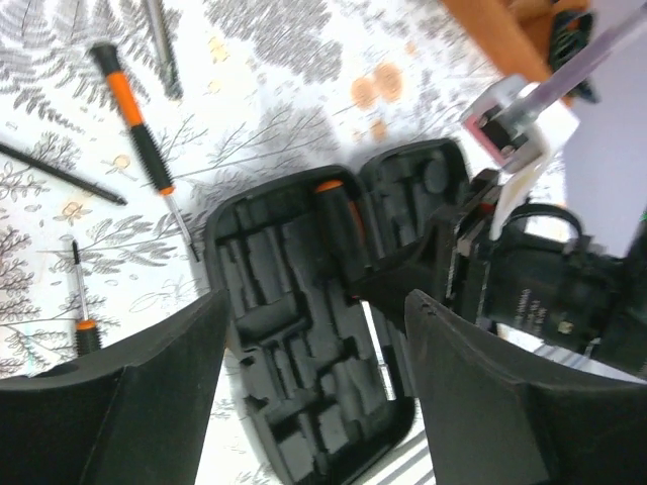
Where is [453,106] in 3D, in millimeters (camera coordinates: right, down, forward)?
(147, -164, 453)

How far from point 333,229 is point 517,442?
256 millimetres

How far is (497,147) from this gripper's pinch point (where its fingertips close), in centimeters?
11.8

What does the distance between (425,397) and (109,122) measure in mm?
241

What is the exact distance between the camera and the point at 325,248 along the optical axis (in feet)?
1.042

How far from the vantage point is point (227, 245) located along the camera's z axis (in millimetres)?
263

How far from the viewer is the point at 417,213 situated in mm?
388

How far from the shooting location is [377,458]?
337mm

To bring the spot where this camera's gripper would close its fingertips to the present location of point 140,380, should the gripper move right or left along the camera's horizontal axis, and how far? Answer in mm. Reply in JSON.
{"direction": "left", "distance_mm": 34}

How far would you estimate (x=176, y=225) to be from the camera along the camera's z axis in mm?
268

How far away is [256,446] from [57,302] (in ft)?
0.580

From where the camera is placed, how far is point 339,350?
0.329m

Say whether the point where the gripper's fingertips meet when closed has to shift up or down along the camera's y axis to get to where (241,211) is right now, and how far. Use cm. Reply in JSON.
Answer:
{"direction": "up", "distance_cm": 4.3}

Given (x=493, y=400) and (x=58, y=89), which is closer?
(x=493, y=400)

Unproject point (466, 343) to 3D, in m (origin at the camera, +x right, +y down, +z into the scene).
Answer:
(0.033, 0.023, 0.093)

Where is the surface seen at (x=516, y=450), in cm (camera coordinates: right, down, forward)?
(3.2, 3.4, 6.6)

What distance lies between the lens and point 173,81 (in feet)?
0.875

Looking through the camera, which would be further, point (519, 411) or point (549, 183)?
point (549, 183)

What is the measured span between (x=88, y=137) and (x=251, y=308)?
14.9cm

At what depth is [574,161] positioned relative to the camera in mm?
634

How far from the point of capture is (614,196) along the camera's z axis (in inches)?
23.90

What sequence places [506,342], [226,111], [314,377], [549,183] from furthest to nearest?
[549,183]
[314,377]
[226,111]
[506,342]

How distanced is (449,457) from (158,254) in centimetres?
22.2

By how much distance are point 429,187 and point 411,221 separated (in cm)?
4.5

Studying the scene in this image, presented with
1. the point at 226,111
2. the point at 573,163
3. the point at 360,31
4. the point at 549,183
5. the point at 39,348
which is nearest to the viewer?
the point at 39,348

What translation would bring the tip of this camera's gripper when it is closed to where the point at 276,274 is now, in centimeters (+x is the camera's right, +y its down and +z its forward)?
(-3.2, 0.1, 13.8)

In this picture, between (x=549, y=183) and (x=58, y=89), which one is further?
(x=549, y=183)
